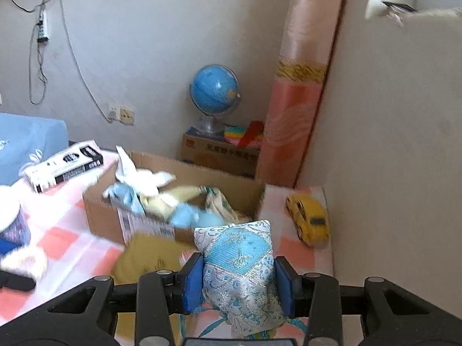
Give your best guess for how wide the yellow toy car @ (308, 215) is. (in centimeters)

5.3 cm

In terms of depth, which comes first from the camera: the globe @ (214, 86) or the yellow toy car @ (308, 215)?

The yellow toy car is the nearer one.

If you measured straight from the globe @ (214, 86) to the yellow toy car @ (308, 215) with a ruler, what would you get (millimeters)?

approx 796 mm

